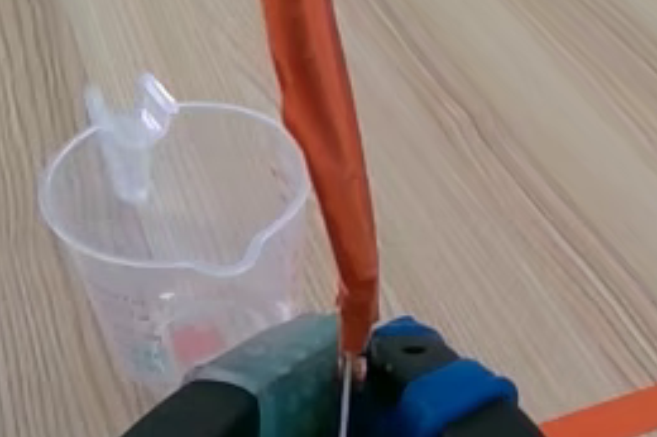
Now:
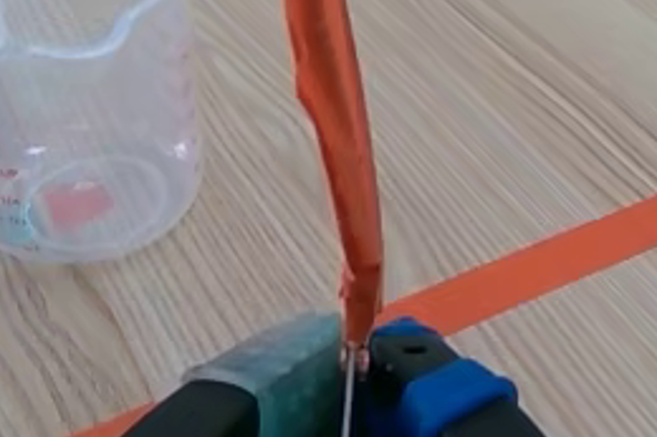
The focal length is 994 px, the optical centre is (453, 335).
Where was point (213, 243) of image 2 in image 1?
hidden
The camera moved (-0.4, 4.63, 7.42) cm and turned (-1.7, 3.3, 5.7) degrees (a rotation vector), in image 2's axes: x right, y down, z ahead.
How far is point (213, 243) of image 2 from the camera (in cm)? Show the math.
In image 1: hidden, so can't triangulate
Estimated depth ≈ 31.7 cm
